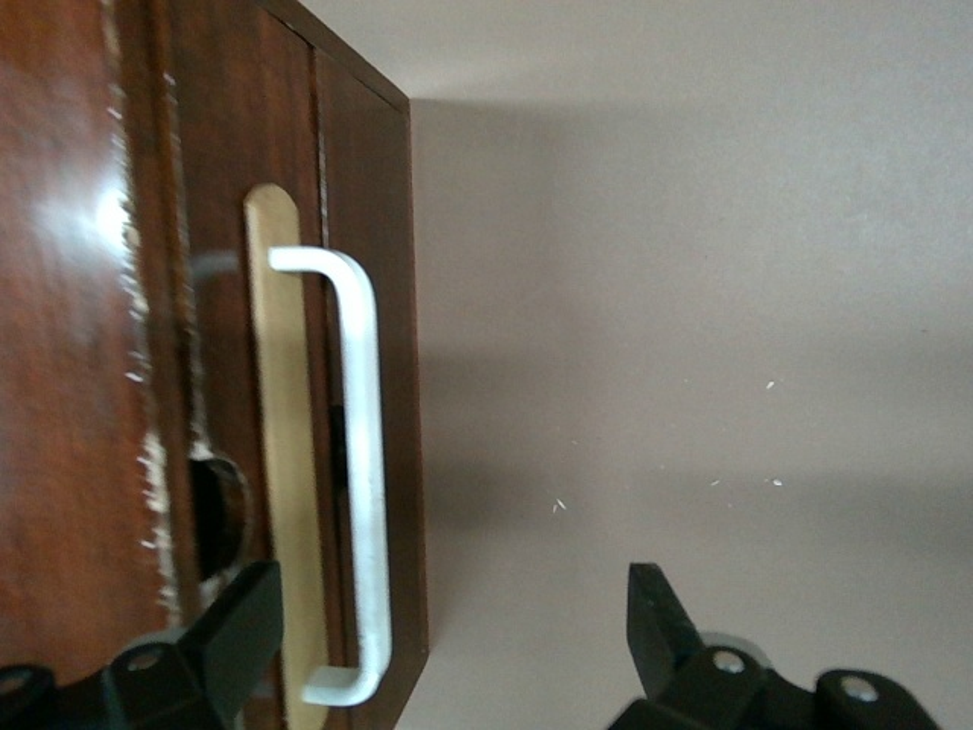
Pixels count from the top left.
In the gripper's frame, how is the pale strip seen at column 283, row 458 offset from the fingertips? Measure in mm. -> Left 61 mm, up 29 mm, forward 40 mm
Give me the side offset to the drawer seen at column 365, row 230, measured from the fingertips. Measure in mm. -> Left 47 mm
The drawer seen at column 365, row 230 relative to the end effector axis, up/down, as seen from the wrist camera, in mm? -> Up 117 mm
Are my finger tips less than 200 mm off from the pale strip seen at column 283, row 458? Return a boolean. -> True
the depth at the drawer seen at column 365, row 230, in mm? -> 270 mm
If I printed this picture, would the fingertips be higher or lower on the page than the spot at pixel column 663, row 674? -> Higher
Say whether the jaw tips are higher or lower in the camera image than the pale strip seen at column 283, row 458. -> Lower
